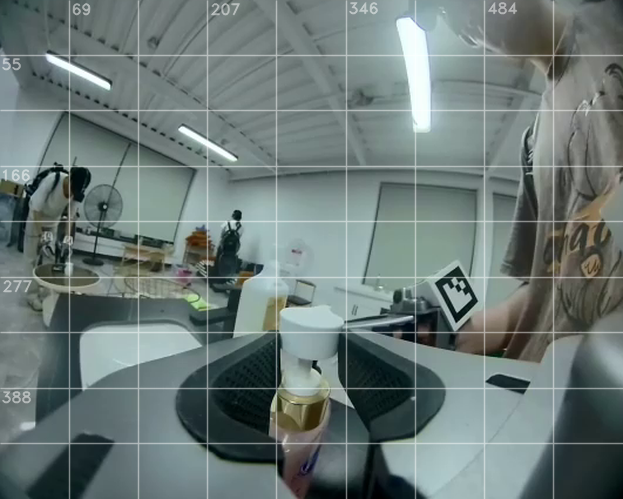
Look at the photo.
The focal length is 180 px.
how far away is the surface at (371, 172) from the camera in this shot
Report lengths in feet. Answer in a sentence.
The camera is 10.0 feet from the surface at (371, 172).
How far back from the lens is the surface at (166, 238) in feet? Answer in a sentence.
It's roughly 11.7 feet from the lens.
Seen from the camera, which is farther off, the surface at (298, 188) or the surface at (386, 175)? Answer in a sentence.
That would be the surface at (298, 188).
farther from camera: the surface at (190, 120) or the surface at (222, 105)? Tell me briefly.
the surface at (190, 120)
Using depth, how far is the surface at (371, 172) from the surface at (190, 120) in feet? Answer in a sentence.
It comes to 11.4 feet.
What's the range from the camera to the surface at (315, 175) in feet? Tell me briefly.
Maybe 11.5 feet.
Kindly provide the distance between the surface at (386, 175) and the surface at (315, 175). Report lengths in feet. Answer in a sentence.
It comes to 4.6 feet.
